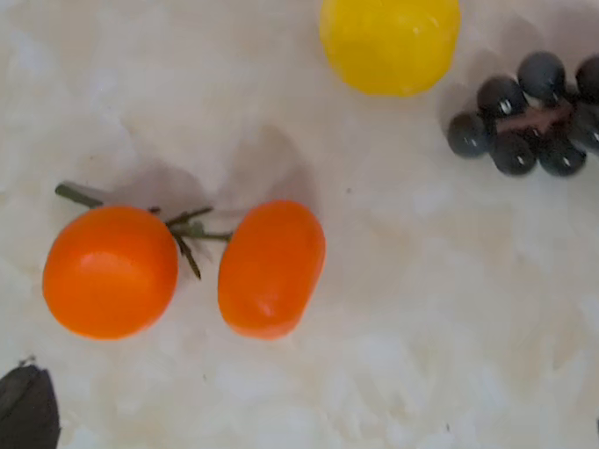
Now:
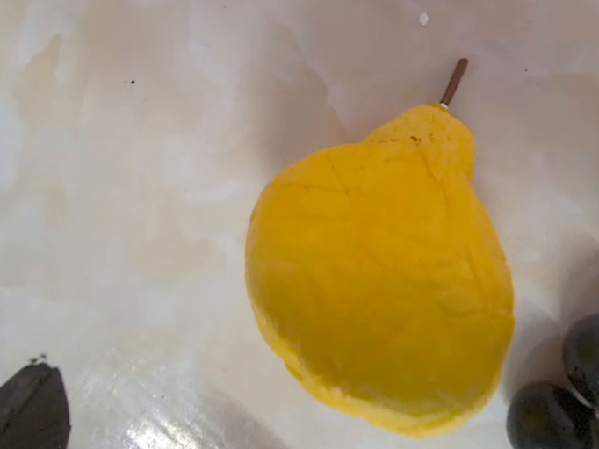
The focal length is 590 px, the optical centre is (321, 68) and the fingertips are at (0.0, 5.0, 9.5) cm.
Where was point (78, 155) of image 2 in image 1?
out of view
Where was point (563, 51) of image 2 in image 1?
out of view
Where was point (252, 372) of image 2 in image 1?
[296, 116]
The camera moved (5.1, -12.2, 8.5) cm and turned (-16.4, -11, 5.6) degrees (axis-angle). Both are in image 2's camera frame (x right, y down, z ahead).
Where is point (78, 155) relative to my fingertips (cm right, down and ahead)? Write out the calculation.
Same point in image 1: out of view, so can't triangulate
Estimated depth ~ 15.4 cm
Right of the camera ~ -6.4 cm
Down from the camera ~ 2.1 cm
Offset = (right, down, depth) - fingertips = (-6.4, 2.1, 15.4) - (0.0, 5.0, 9.5) = (-6.4, -2.9, 5.9) cm
Between the fingers? no
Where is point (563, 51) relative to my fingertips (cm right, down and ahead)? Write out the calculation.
Same point in image 1: out of view, so can't triangulate
Estimated depth ~ 14.0 cm
Right of the camera = (x - centre x) * depth / focal length = (563 - 321) * 14.0 / 590 = 5.7 cm
Down from the camera = (y - centre y) * depth / focal length = (51 - 68) * 14.0 / 590 = -0.4 cm
Offset = (right, down, depth) - fingertips = (5.7, -0.4, 14.0) - (0.0, 5.0, 9.5) = (5.7, -5.4, 4.5) cm
Between the fingers? no
